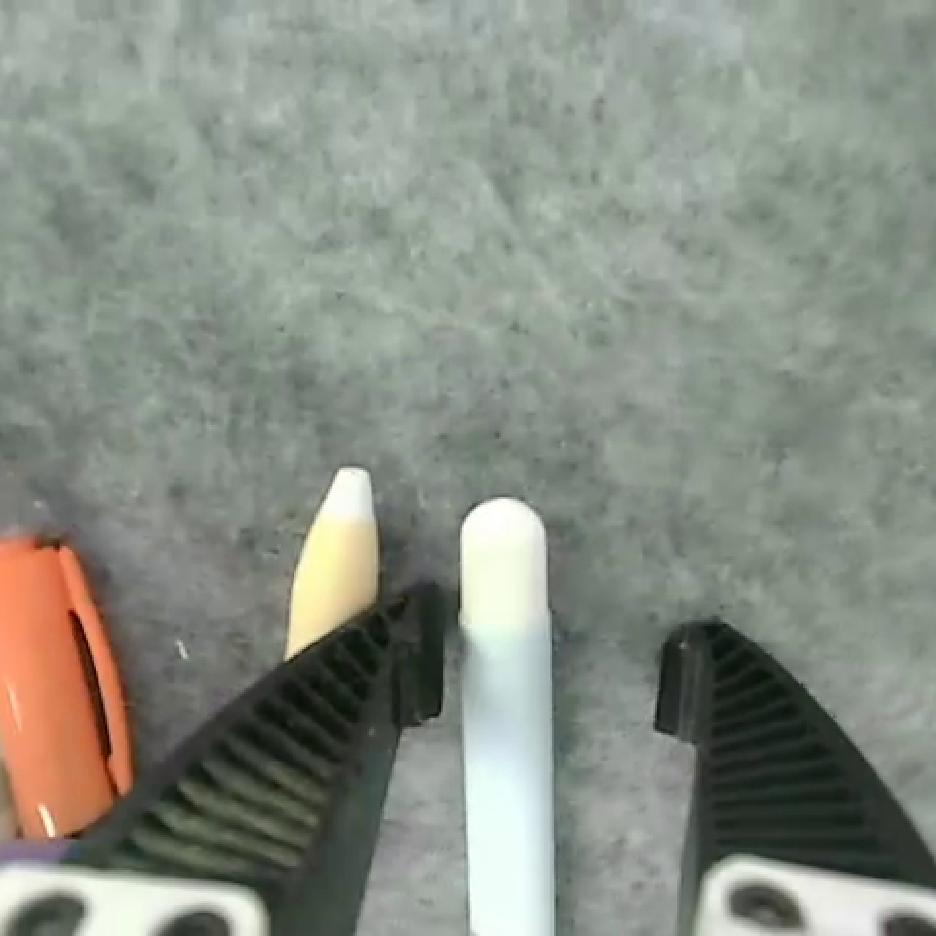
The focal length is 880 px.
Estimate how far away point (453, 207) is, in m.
0.12
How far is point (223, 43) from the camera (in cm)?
11.4
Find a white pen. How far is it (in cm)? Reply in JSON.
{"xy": [504, 615], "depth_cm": 12.3}
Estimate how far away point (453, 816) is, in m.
0.14
